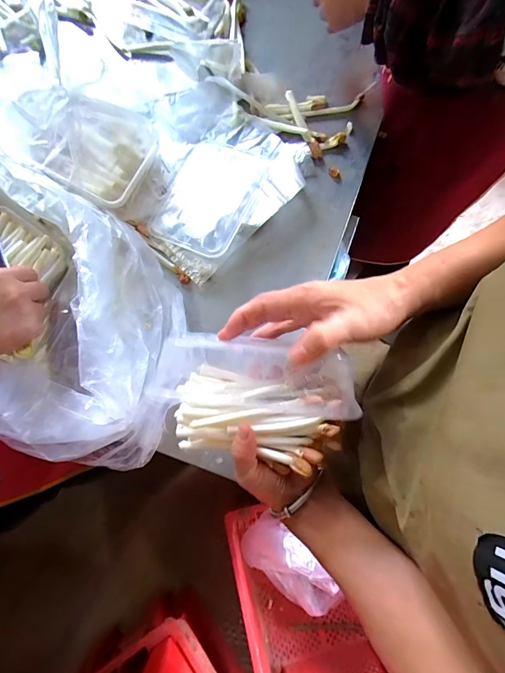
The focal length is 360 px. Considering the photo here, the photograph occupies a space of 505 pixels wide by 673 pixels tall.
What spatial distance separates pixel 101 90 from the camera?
1.804 feet

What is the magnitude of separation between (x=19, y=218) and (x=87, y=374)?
23.4 cm

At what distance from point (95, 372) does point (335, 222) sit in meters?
0.369

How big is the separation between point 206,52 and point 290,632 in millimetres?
1491

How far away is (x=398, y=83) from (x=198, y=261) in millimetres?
326

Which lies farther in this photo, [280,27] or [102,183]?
[280,27]

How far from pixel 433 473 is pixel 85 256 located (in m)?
0.344

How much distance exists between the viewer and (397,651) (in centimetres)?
26.9

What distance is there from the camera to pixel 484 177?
591mm

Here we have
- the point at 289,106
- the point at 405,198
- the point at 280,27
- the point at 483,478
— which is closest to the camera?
the point at 483,478

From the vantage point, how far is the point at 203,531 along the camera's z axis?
4.223 feet

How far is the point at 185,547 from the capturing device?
1260 mm

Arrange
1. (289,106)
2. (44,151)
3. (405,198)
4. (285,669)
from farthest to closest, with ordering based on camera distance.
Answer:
(285,669)
(405,198)
(289,106)
(44,151)

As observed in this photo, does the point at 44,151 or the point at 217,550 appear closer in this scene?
the point at 44,151

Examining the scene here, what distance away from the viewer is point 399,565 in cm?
28.6

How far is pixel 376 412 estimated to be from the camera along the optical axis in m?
0.279

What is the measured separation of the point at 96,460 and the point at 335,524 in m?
0.271

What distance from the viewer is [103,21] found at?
21.11 inches

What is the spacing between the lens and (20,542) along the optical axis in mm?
1101

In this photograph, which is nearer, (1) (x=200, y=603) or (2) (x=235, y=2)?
(2) (x=235, y=2)

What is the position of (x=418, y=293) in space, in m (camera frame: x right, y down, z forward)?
(0.125, -0.032, 0.271)

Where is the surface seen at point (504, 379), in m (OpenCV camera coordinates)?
(0.139, 0.024, 0.200)

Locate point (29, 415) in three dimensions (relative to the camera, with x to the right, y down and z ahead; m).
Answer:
(-0.241, 0.086, 0.390)
